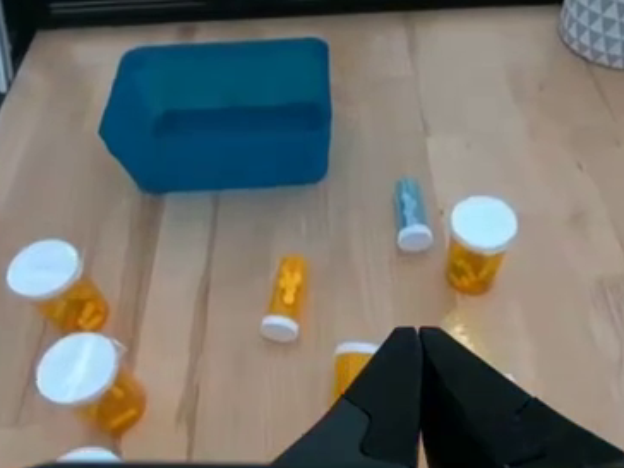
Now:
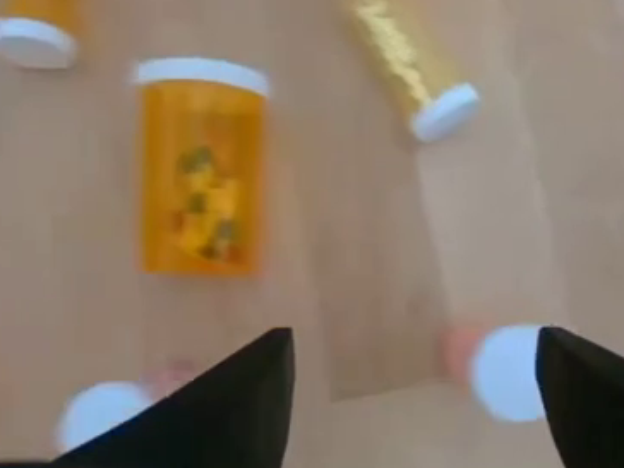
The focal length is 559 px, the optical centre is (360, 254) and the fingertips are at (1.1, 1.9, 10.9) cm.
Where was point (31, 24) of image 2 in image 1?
[279, 318]
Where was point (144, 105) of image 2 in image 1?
[336, 363]
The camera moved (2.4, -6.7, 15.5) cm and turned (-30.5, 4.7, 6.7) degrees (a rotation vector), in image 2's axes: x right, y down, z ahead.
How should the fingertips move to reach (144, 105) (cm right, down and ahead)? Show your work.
In image 1: (336, 363)
Lens distortion: small
With the camera's turn undone = (336, 363) rotated by (30.5, -4.7, -6.7) degrees = (282, 62)
Disparity in x = 282 - 144 = 138 px
Pixels from centre = 282 - 360 = -78 px
Depth = (focal length * move right - pixels from centre * move ahead) / disparity = (559 * 2.4 - (-78) * 15.5) / 138 = (1341.6 - (-1209)) / 138 = 2550.6 / 138 = 18.5 cm
Right of the camera = (x - centre x) * depth / focal length = (144 - 360) * 18.5 / 559 = -7.1 cm
Down from the camera = (y - centre y) * depth / focal length = (105 - 254) * 18.5 / 559 = -4.9 cm
Offset = (right, down, depth) - fingertips = (-7.1, -4.9, 18.5) - (1.1, 1.9, 10.9) = (-8.2, -6.8, 7.6) cm
Is that point where the fingertips would close? no
